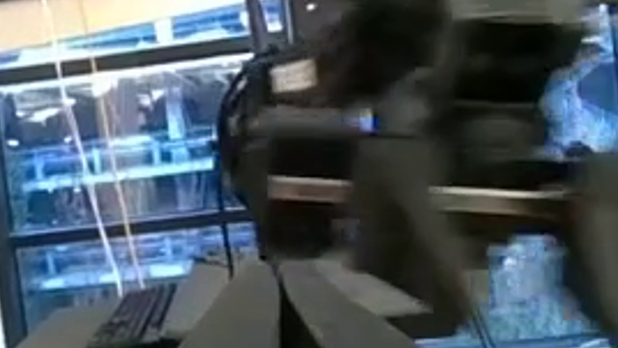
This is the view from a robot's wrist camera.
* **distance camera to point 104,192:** 3.54 meters
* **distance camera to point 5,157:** 3.51 meters
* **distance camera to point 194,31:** 3.51 meters
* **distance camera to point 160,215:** 3.56 meters
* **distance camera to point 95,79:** 3.51 meters
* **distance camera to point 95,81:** 3.51 meters
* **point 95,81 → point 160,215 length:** 0.72 meters
